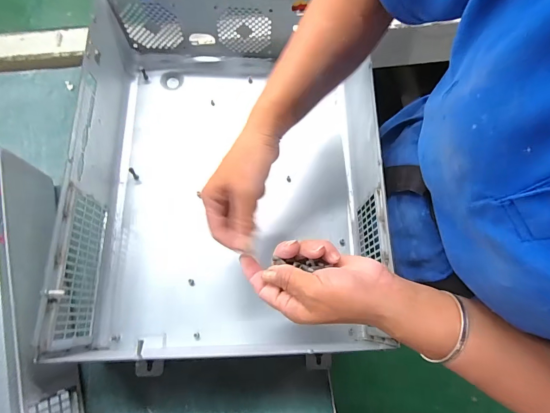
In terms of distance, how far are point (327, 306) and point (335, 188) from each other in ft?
0.751

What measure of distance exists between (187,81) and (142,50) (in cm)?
8.1

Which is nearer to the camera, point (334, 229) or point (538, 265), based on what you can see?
point (538, 265)

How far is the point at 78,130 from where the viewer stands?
369 mm

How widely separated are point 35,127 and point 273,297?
0.438 meters

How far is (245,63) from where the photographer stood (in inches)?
20.37

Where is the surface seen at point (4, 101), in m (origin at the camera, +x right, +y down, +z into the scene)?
(-0.388, -0.150, 0.507)

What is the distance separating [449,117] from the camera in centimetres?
22.0

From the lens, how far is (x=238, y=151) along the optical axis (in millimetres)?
287

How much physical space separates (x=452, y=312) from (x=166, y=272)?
1.073ft

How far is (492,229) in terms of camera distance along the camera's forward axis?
205mm

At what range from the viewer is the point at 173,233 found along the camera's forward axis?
0.439 m

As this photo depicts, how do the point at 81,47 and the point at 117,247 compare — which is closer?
the point at 117,247

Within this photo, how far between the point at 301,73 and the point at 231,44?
256 mm

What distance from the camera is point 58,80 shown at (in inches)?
20.14

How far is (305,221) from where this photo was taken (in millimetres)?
447

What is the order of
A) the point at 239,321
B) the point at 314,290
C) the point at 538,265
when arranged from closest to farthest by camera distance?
1. the point at 538,265
2. the point at 314,290
3. the point at 239,321

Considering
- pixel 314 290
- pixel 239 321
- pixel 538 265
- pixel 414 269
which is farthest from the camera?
pixel 239 321

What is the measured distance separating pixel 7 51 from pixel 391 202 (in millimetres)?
589

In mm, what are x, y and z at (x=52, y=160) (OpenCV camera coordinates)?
(-303, -62, 473)

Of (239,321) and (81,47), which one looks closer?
(239,321)

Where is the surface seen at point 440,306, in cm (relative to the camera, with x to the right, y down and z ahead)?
(13.3, 8.1, 25.6)

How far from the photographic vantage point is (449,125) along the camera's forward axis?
0.220 metres
